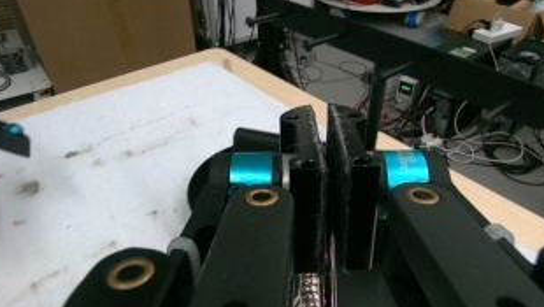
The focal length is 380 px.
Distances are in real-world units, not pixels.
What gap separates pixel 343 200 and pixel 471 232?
31 mm

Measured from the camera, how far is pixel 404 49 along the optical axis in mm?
255

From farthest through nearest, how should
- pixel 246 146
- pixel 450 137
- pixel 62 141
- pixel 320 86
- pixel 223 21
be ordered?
pixel 320 86, pixel 450 137, pixel 223 21, pixel 62 141, pixel 246 146

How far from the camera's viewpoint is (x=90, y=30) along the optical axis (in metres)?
1.78

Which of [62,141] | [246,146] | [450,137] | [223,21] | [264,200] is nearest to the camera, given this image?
[264,200]

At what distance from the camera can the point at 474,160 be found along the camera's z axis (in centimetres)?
148.4

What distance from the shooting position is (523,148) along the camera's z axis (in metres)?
1.52

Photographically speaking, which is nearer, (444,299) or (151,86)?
(444,299)

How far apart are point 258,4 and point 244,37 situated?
0.49m

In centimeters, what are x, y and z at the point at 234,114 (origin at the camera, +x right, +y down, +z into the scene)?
(-5.4, -5.6, 55.7)

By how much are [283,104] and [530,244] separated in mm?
360

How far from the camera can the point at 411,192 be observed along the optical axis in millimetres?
75

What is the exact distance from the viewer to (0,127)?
15.05 inches

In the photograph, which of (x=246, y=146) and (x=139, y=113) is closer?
(x=246, y=146)

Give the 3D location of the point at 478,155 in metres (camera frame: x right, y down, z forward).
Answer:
(0.843, 0.007, 1.516)

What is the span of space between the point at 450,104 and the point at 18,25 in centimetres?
227.7

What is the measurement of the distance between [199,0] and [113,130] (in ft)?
5.53

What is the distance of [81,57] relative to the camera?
181.9 cm

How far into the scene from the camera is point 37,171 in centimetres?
46.7

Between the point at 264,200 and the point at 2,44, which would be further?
the point at 2,44

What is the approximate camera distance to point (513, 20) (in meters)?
2.08

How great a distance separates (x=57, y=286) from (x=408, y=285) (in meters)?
0.35

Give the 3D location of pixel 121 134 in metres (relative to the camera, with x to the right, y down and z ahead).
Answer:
(-0.202, -0.026, 0.526)
